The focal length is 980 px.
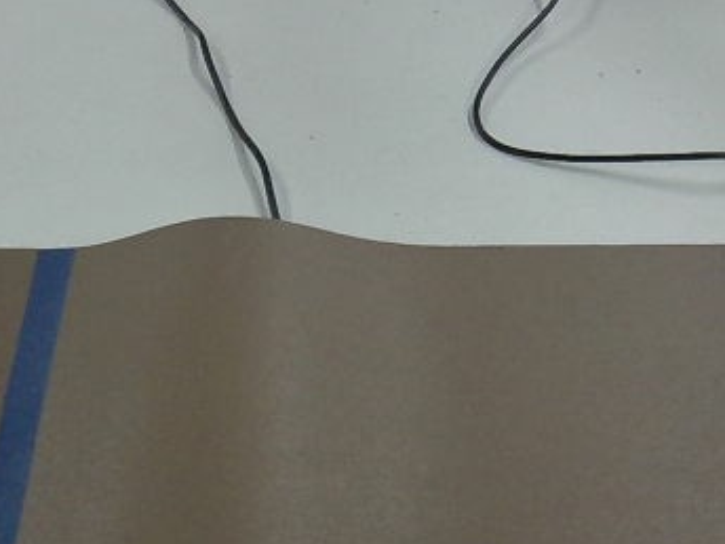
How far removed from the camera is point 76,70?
49.6 centimetres

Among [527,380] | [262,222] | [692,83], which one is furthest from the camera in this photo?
[692,83]

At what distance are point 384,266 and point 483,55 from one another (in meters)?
0.279

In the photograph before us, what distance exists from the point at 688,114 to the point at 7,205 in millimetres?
328

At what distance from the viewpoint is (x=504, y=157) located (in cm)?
46.7

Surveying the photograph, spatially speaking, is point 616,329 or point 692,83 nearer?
point 616,329

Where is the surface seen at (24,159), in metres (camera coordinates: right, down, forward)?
(-0.157, -0.052, 0.451)

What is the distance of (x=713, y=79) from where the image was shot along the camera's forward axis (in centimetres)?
51.3

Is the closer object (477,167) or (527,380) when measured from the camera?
(527,380)

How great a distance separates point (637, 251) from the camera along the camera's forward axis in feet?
0.911

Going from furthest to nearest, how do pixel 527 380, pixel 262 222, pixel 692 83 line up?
1. pixel 692 83
2. pixel 262 222
3. pixel 527 380

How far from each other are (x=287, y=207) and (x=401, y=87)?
0.335 ft

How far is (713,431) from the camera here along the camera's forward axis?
0.786 ft

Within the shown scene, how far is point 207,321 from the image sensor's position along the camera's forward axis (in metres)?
0.253

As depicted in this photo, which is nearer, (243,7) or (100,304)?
(100,304)

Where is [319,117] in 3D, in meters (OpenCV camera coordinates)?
(-0.021, -0.075, 0.480)

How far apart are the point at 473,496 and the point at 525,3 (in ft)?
1.277

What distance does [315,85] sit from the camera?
1.630ft

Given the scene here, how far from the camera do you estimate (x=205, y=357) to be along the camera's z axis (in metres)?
0.246

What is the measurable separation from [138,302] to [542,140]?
0.273 meters

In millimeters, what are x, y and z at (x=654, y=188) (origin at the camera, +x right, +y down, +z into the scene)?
(134, -38, 458)

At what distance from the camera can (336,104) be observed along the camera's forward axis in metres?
0.487

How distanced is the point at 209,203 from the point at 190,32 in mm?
129
